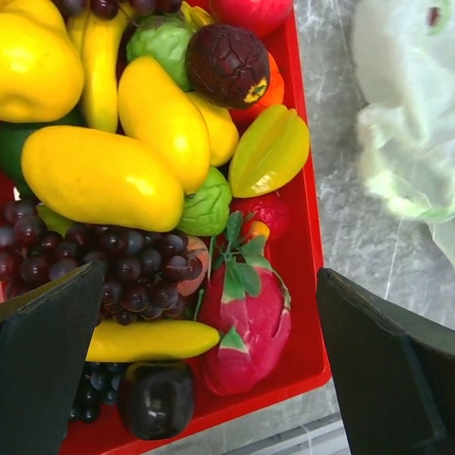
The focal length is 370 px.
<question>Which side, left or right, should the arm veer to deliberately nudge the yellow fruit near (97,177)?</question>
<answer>left</answer>
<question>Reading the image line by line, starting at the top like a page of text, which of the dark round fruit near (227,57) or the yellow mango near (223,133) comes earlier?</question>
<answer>the dark round fruit</answer>
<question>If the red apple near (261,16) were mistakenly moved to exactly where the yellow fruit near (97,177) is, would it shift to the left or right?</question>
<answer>left</answer>
